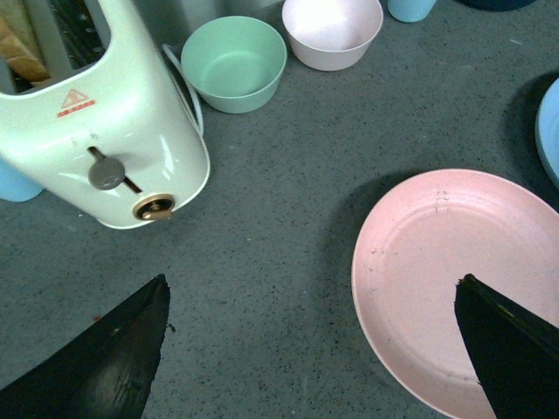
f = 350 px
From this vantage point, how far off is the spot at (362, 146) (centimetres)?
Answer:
39.8 centimetres.
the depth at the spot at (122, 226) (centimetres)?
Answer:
34.7 centimetres.
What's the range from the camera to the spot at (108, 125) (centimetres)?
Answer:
22.7 centimetres.
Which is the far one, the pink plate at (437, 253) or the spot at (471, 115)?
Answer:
The spot at (471, 115).
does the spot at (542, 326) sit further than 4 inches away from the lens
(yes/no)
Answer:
No.
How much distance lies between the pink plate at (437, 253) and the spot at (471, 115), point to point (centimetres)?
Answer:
18.3 centimetres.
